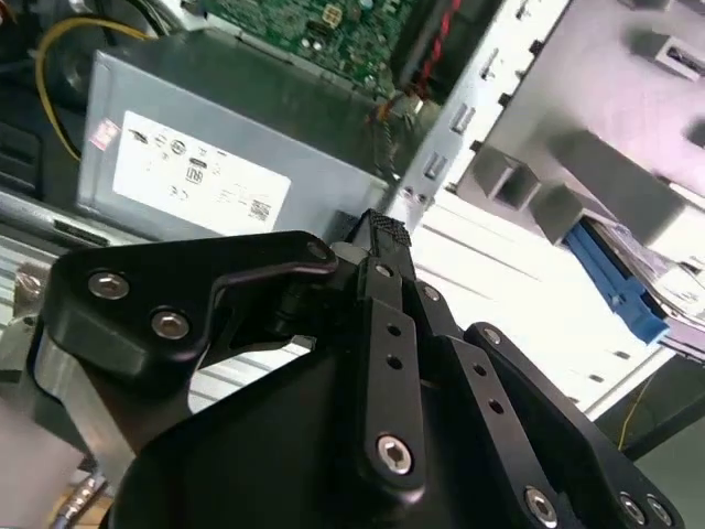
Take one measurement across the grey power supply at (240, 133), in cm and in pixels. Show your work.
Physical span ≈ 14.7 cm
Edges: (84, 135), (372, 133)
Apparent span = √((372 − 84)² + (135 − 133)²) = 288 px
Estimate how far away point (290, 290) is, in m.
0.111
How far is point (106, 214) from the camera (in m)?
0.218
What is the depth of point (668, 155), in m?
0.338
